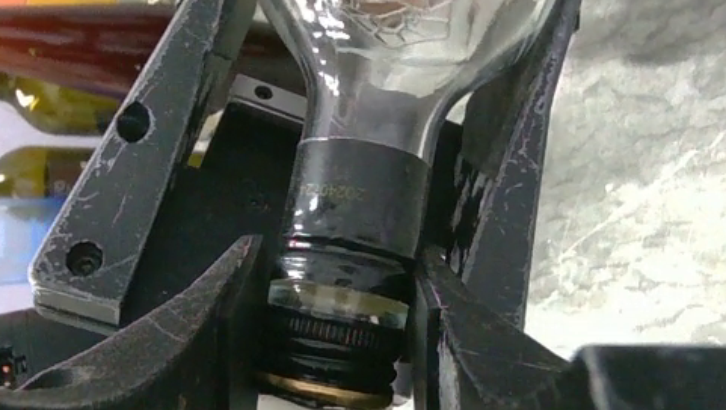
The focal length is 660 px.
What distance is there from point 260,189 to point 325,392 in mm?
74

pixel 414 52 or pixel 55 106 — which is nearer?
pixel 414 52

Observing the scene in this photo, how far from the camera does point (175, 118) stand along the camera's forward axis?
153 mm

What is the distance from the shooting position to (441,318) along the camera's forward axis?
9.6 cm

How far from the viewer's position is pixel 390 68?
5.16 inches

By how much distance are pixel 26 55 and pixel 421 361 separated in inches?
13.49

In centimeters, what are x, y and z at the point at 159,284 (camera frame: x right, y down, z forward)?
(-5.0, 1.9, 16.2)

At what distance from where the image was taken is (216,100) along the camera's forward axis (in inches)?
6.39

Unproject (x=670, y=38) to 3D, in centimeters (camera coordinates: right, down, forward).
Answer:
(14.7, -8.0, 30.7)

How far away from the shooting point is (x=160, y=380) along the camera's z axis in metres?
0.073

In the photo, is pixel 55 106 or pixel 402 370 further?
pixel 55 106

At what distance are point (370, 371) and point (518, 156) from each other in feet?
0.231

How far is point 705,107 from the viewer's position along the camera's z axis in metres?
0.295

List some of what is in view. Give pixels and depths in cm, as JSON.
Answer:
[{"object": "cap", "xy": [337, 315], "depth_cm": 12.6}]

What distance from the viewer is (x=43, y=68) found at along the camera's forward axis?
382 mm

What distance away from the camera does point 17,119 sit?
0.826 meters

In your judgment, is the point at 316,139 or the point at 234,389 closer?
the point at 234,389

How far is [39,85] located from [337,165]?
15.76 inches
